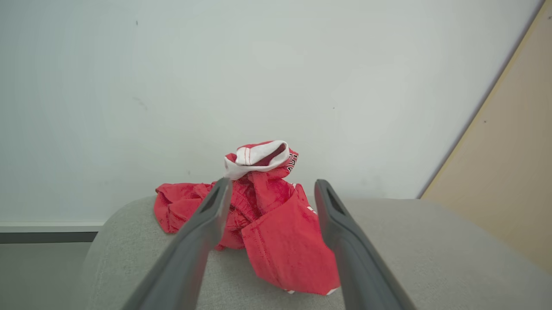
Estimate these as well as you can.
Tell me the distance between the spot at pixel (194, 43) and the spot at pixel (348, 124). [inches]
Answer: 20.0 inches
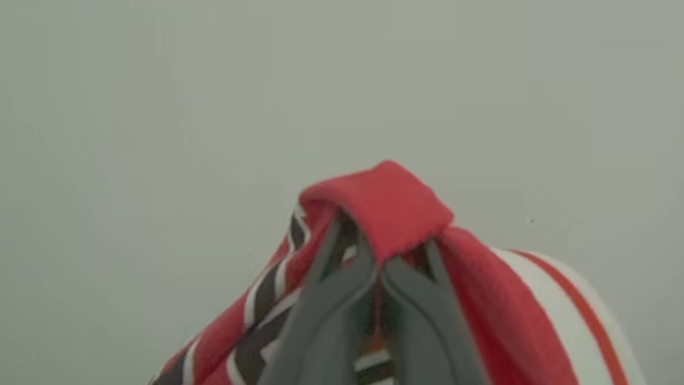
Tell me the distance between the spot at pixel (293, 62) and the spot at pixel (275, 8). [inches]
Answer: 1.6 inches
